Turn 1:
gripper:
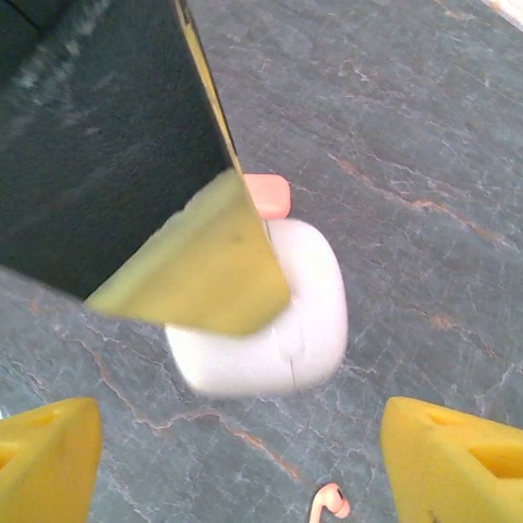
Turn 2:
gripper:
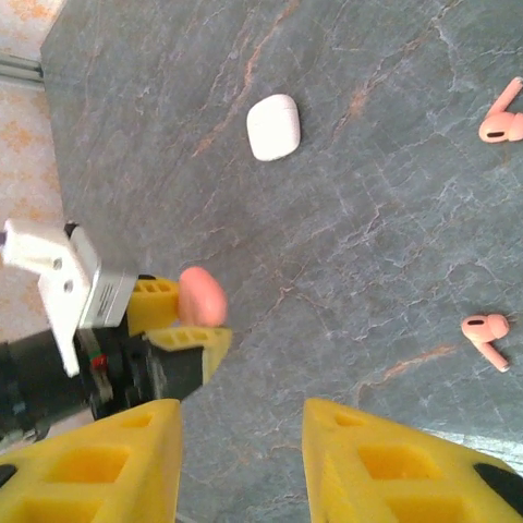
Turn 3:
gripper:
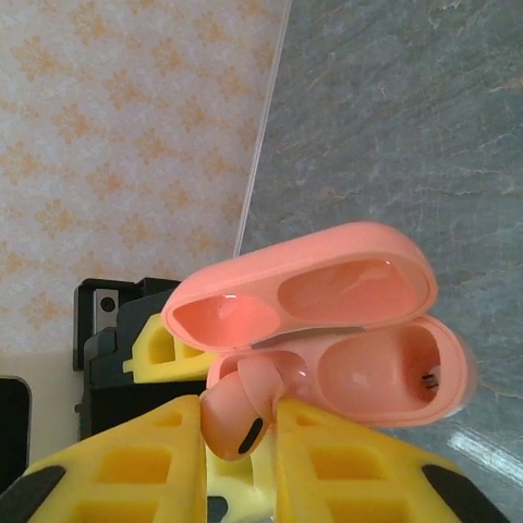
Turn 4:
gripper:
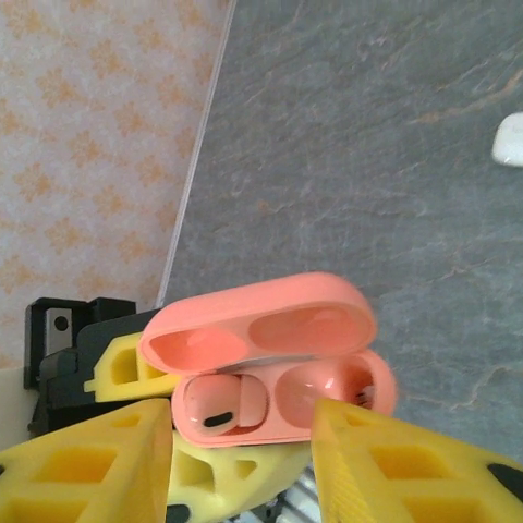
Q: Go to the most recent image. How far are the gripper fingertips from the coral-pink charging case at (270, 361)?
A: 0.02 metres
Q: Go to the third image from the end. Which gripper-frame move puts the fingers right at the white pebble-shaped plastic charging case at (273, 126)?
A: right: 0.02 metres / up: 0.02 metres / forward: 0.26 metres
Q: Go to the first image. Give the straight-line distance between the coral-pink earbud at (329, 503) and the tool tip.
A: 0.23 metres
